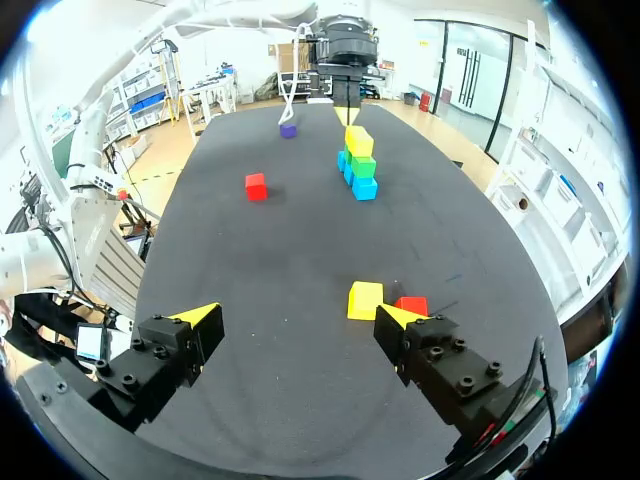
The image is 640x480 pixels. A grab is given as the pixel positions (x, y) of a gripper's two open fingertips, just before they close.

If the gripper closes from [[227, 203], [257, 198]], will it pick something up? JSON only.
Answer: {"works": false, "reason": "finger_hits_object"}

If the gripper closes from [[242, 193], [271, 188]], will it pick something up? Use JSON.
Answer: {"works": true}

